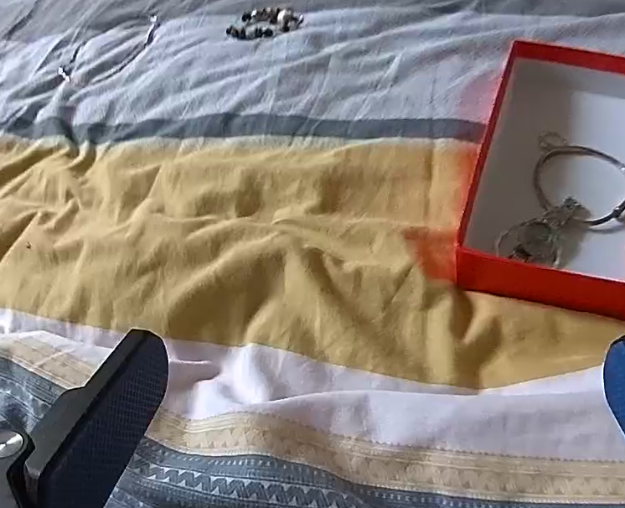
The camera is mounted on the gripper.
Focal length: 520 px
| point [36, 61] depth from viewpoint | 524 millimeters. |
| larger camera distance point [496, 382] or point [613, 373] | Point [496, 382]. |
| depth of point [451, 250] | 284 millimeters. |
